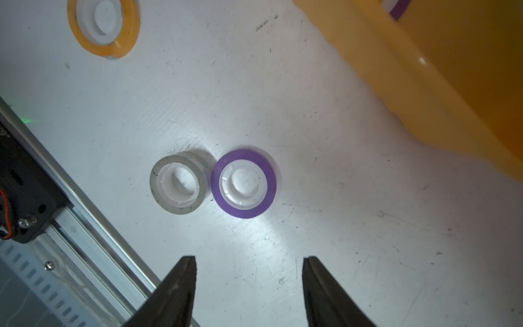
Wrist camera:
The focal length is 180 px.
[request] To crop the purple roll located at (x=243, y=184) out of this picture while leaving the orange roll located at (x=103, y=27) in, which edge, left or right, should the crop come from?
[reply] Right
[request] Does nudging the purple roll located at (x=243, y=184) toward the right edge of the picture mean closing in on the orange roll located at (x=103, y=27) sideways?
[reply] No
